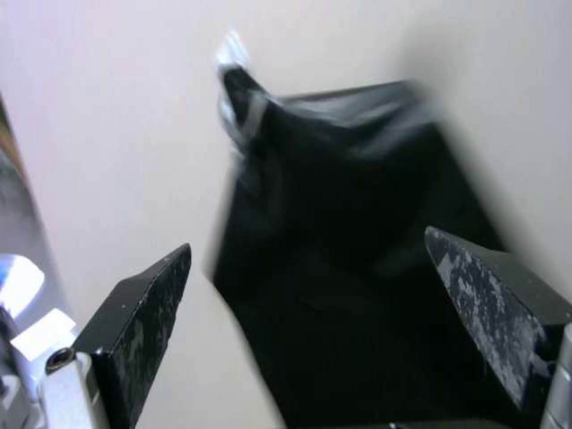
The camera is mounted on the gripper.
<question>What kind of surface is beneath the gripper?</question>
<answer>It is a plain, smooth, off-white surface.</answer>
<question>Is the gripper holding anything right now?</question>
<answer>No, its jaws are open and don't appear to be holding anything.</answer>
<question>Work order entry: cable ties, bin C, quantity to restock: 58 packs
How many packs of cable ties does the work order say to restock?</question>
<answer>58 packs</answer>
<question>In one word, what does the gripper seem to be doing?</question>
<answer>Reaching</answer>
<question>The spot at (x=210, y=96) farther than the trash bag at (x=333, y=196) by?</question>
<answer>Depth difference is 7.1 centimeters.</answer>
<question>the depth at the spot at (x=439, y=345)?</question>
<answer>29.4 centimeters.</answer>
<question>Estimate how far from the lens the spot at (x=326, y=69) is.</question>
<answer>Looks like 33.5 centimeters.</answer>
